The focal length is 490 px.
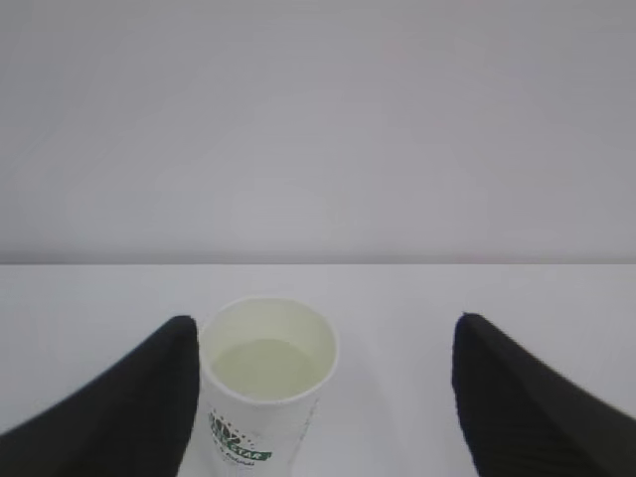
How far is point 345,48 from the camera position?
0.438 meters

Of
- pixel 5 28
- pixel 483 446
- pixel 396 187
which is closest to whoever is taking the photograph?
pixel 483 446

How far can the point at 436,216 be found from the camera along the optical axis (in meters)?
0.575

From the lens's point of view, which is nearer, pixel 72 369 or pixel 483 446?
pixel 483 446

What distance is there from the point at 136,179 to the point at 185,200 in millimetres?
51

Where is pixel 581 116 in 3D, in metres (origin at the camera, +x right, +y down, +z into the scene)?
(0.277, -0.111, 0.518)

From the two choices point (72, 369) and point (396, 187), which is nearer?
point (72, 369)

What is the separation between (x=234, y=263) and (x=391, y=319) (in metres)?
0.187

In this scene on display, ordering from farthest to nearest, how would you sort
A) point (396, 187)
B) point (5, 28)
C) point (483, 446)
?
point (396, 187) → point (5, 28) → point (483, 446)

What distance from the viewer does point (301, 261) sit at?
0.577m

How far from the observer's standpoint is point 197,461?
1.122 ft

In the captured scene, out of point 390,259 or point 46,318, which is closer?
point 46,318

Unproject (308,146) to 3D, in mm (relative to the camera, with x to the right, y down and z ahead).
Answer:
(-10, -76, 491)

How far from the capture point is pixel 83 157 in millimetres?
450

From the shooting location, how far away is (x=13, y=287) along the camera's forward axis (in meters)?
0.457

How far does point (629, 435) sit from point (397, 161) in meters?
0.463

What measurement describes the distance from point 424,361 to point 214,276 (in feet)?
0.750

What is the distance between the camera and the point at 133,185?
1.566ft

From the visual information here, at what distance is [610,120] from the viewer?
52.9cm

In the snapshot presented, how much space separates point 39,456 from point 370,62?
43.2 cm

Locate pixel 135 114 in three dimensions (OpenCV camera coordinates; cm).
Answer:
(-16.2, -9.6, 43.7)

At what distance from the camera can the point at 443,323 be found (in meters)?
0.506

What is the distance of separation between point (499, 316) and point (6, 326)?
472 millimetres
